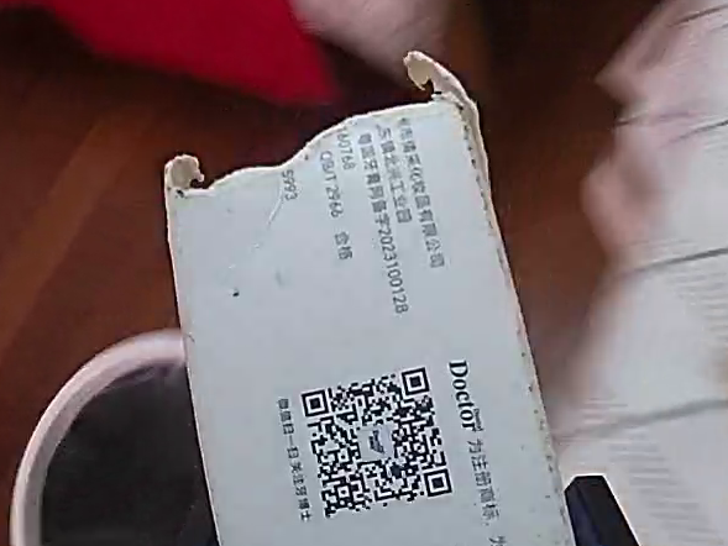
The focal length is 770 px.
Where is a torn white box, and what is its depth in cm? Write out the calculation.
Location: (373, 436)
Edge pixels: (209, 489), (541, 414)
Span in pixels = √((541 − 209)² + (489 − 414)²) = 340 px
True span ≈ 4.5 cm
Depth = focal length × true span / span in pixels = 770 × 4.5 / 340 = 10.2 cm
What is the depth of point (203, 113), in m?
1.01
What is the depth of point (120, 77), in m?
1.11
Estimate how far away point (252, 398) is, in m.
0.10
